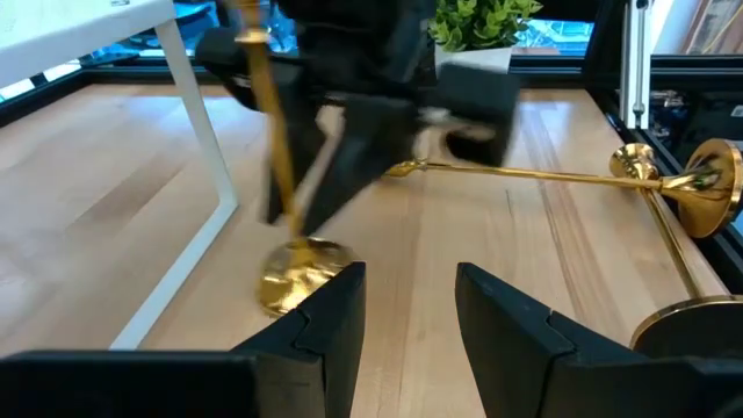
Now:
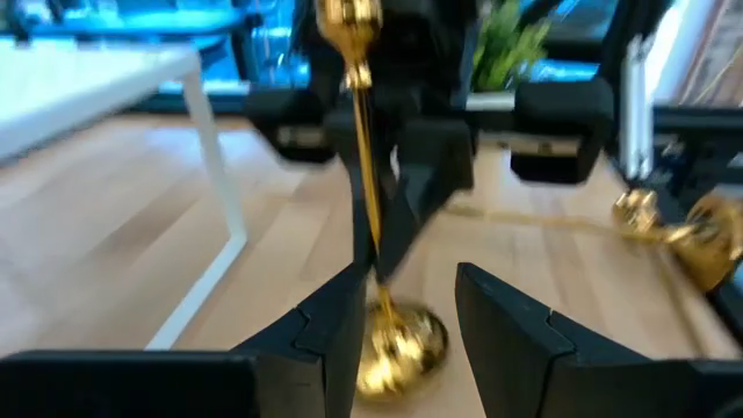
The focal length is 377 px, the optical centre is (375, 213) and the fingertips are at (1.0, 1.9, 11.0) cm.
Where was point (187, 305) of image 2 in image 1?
[176, 271]
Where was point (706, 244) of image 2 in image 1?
[704, 191]
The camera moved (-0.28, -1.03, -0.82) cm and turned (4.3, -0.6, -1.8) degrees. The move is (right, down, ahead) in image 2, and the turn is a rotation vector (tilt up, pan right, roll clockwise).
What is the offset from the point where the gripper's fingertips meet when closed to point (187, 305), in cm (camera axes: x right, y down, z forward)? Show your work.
Match in image 1: (176, 271)
Lens distortion: small, but the point shifts too little to triangulate reliably
Estimated depth ~ 26.1 cm
Right of the camera ~ -13.1 cm
Down from the camera ~ 6.5 cm
Offset = (right, down, depth) - fingertips = (-13.1, 6.5, 26.1) - (1.0, 1.9, 11.0) = (-14.1, 4.6, 15.1) cm
Would closing now pinch that exact spot? no
